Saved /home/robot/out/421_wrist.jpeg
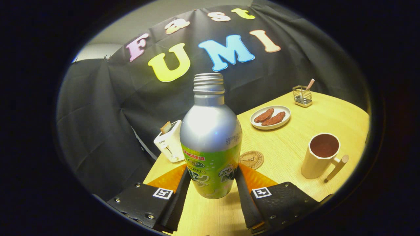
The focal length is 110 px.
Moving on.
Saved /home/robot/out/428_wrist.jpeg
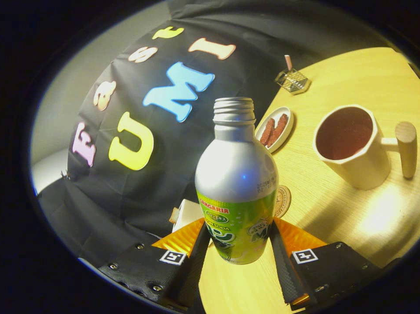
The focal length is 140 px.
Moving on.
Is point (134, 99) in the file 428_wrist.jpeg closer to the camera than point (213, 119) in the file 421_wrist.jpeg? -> no
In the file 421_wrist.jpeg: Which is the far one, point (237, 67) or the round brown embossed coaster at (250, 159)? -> point (237, 67)
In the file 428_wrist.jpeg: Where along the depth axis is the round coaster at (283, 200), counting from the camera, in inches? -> 10.6 inches
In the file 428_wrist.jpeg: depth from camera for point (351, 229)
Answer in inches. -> 3.9 inches
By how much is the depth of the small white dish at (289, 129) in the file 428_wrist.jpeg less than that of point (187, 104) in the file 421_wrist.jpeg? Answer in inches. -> 14.1 inches
